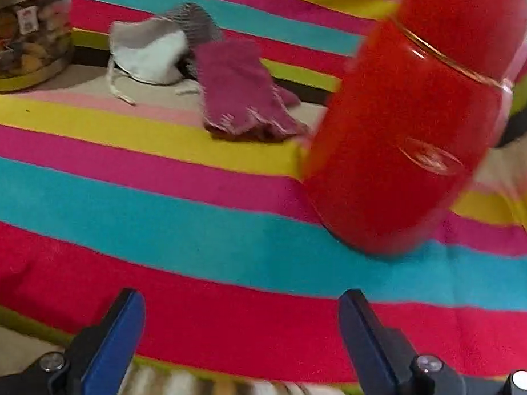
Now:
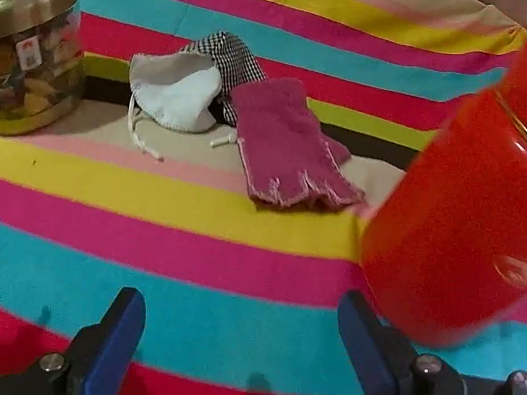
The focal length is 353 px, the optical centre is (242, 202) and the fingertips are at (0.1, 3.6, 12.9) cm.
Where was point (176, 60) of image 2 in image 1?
[149, 26]
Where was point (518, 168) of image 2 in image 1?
[417, 71]
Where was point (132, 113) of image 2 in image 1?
[112, 71]
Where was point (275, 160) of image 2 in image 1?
[229, 101]
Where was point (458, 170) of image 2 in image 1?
[369, 86]
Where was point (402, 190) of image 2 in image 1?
[330, 113]
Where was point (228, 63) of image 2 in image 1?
[193, 27]
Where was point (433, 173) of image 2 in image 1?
[350, 93]
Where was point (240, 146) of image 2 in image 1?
[201, 93]
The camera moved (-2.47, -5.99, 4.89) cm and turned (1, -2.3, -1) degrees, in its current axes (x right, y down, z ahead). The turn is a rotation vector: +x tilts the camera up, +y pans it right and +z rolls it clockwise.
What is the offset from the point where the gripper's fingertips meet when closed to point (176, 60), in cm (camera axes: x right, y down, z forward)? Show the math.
Match in image 1: (149, 26)
Lens distortion: too large to triangulate
Depth ≈ 31.6 cm
Right of the camera ≈ -6.3 cm
Down from the camera ≈ -13.6 cm
Offset = (right, down, depth) - fingertips = (-6.3, -13.6, 31.6) - (0.1, 3.6, 12.9) = (-6.4, -17.2, 18.7) cm
Between the fingers? no
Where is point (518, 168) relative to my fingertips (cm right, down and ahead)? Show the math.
Match in image 1: (417, 71)
Lens distortion: too large to triangulate
Depth ≈ 13.0 cm
Right of the camera ≈ 13.2 cm
Down from the camera ≈ -1.6 cm
Offset = (right, down, depth) - fingertips = (13.2, -1.6, 13.0) - (0.1, 3.6, 12.9) = (13.1, -5.2, 0.1) cm
Between the fingers? no
